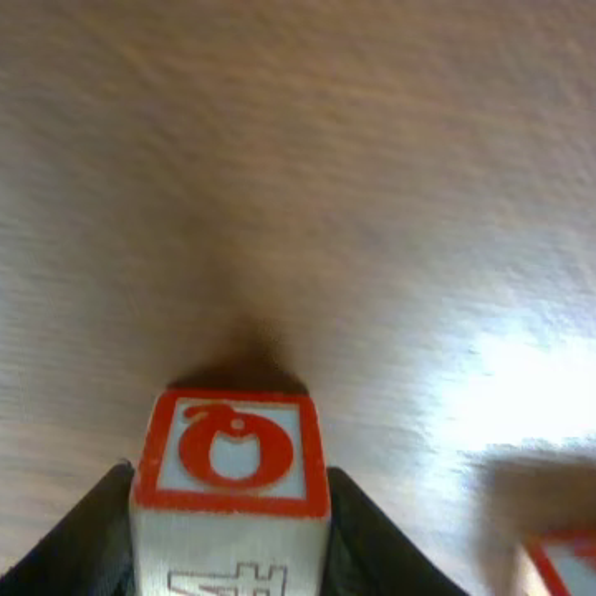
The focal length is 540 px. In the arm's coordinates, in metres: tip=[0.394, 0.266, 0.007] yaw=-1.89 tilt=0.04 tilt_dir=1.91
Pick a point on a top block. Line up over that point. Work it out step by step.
Top block: at (232, 452)
Spot straight below the gripper: (224, 493)
Error right in the image ~ 0.001 m
Error up in the image ~ 0.013 m
Image right, in the arm's axes = (cos(yaw), sin(yaw)) = (cos(-1.89), sin(-1.89)) = (-0.314, -0.949)
Image up, in the arm's axes = (-sin(yaw), cos(yaw)) = (0.949, -0.314)
Move = error right * image right + error up * image up = 0.001 * (-0.314, -0.949) + 0.013 * (0.949, -0.314) = (0.012, -0.005) m
New position = tip + move = (0.394, 0.266) + (0.012, -0.005) = (0.406, 0.261) m
Length of the move = sqrt(0.012**2 + (-0.005)**2) = 0.013 m
Already lined up (within 0.02 m)? 0.013 < 0.02, so yes
